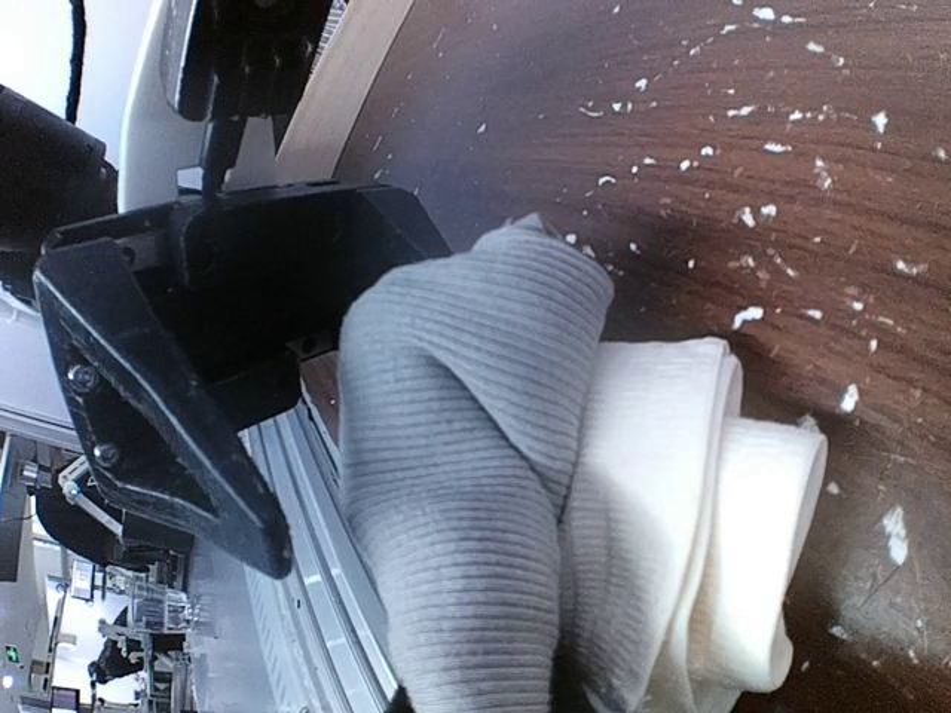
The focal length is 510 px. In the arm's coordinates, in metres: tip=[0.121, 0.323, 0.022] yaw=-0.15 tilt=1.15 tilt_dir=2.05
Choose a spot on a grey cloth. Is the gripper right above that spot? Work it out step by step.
Grey cloth: at (476, 490)
Spot straight below the gripper: (552, 617)
Offset right in the picture ≈ 0.032 m (measured parallel to the ground, though from here the point appears left of the landing spot)
Offset up in the picture ≈ 0.022 m
Picture right, in the arm's axes = (cos(yaw), sin(yaw)) = (cos(-0.15), sin(-0.15)) = (0.989, -0.149)
Picture up, in the arm's axes = (-sin(yaw), cos(yaw)) = (0.149, 0.989)
Move = offset right · picture right + offset up · picture up = 0.032 · (0.989, -0.149) + 0.022 · (0.149, 0.989) = (0.035, 0.017) m
New position = tip + move = (0.121, 0.323) + (0.035, 0.017) = (0.156, 0.340) m
Length of the move = √(0.035² + 0.017²) = 0.039 m
Lined up (within 0.02 m)? 0.039 ≥ 0.02, so no
